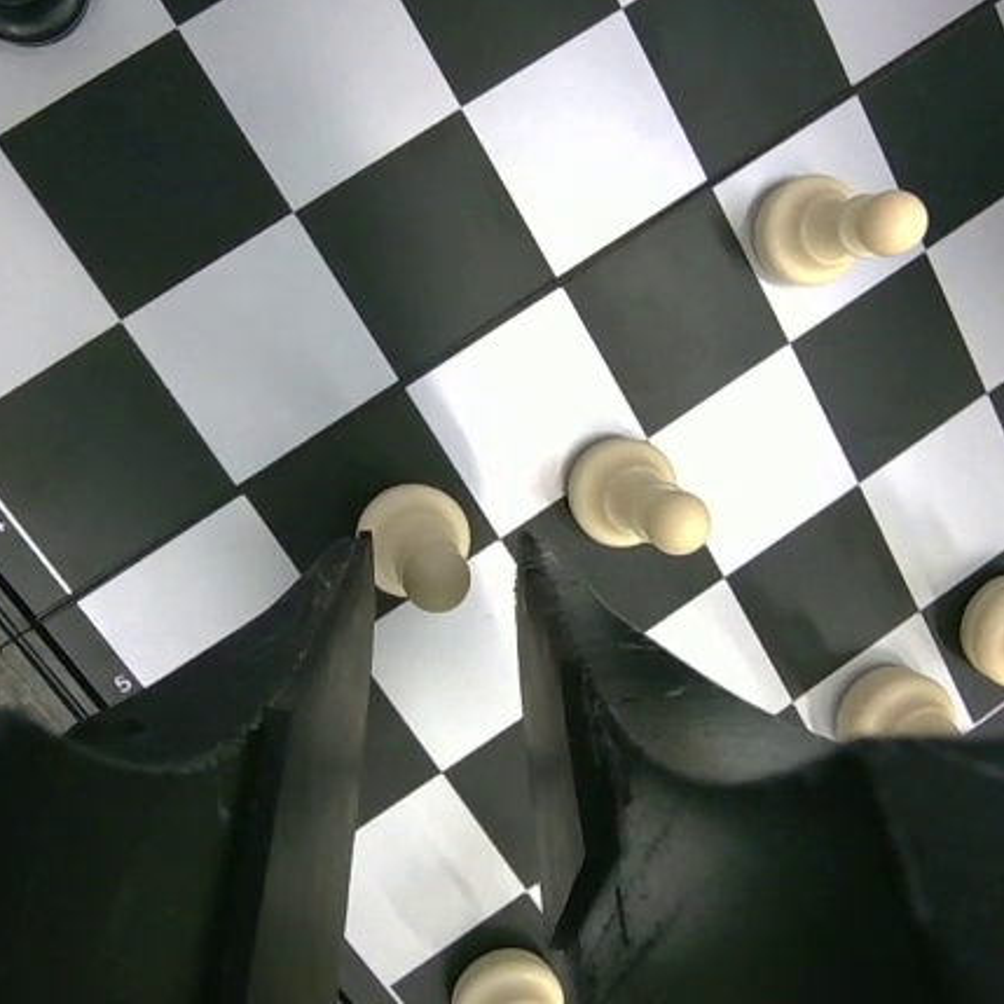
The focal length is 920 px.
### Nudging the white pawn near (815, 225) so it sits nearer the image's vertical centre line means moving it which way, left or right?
Left

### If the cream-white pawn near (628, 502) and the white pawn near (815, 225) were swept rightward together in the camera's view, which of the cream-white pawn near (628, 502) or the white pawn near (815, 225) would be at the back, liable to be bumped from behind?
The cream-white pawn

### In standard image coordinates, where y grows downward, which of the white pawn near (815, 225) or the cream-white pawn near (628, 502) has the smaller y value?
The white pawn

